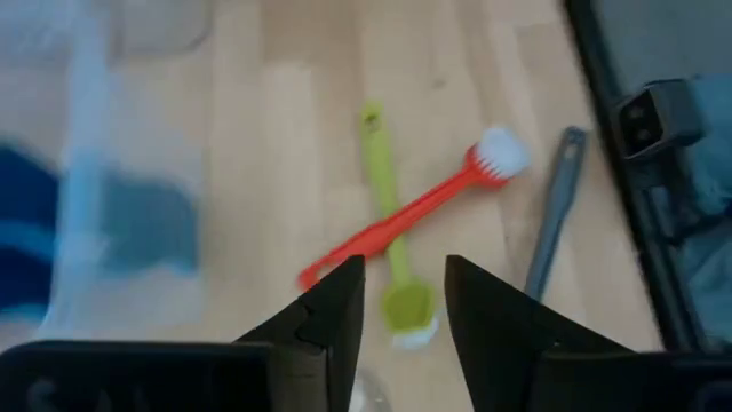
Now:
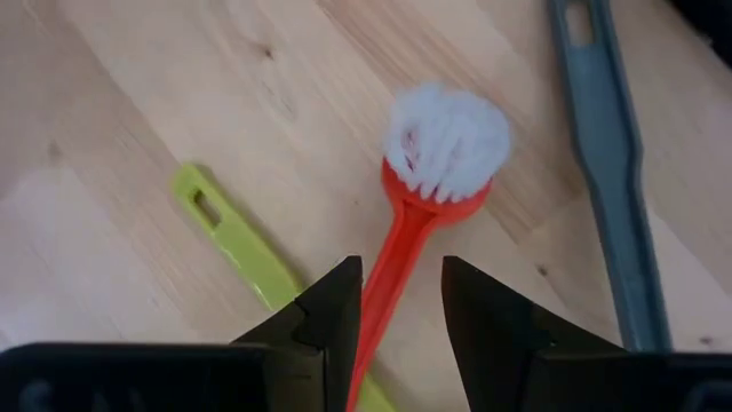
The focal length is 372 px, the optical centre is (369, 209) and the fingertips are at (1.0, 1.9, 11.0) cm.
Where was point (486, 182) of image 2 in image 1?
[508, 177]
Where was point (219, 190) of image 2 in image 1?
[384, 120]
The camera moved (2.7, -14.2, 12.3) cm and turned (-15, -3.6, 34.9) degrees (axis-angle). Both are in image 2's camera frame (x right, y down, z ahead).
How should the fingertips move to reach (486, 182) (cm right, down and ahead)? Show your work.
Same point in image 1: (508, 177)
Lens distortion: small
Corrected for the turn = (508, 177) rotated by (15, 3.6, -34.9) degrees = (468, -14)
Parallax in y = -14 - 182 = -196 px
Pixels from centre = -14 - 209 = -223 px
Depth = (focal length × move down - pixels from centre × move ahead) / parallax = (372 × (-14.2) - (-223) × 12.3) / (-196) = (-5282.4 - (-2742.9)) / (-196) = -2539.5 / (-196) = 13.0 cm
Right of the camera = (x - centre x) × depth / focal length = (486 - 369) × 13.0 / 372 = 4.1 cm
Down from the camera = (y - centre y) × depth / focal length = (182 - 209) × 13.0 / 372 = -0.9 cm
Offset = (right, down, depth) - fingertips = (4.1, -0.9, 13.0) - (1.0, 1.9, 11.0) = (3.1, -2.8, 2.0) cm
Between the fingers? no
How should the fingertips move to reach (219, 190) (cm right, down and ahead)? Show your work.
Same point in image 1: (384, 120)
Lens distortion: small
Corrected for the turn = (384, 120) rotated by (15, 3.6, -34.9) degrees = (319, 15)
Parallax in y = 15 - 190 = -175 px
Pixels from centre = 15 - 209 = -194 px
Depth = (focal length × move down - pixels from centre × move ahead) / parallax = (372 × (-14.2) - (-194) × 12.3) / (-175) = (-5282.4 - (-2386.2)) / (-175) = -2896.2 / (-175) = 16.5 cm
Right of the camera = (x - centre x) × depth / focal length = (219 - 369) × 16.5 / 372 = -6.7 cm
Down from the camera = (y - centre y) × depth / focal length = (190 - 209) × 16.5 / 372 = -0.8 cm
Offset = (right, down, depth) - fingertips = (-6.7, -0.8, 16.5) - (1.0, 1.9, 11.0) = (-7.7, -2.7, 5.5) cm
Between the fingers? no
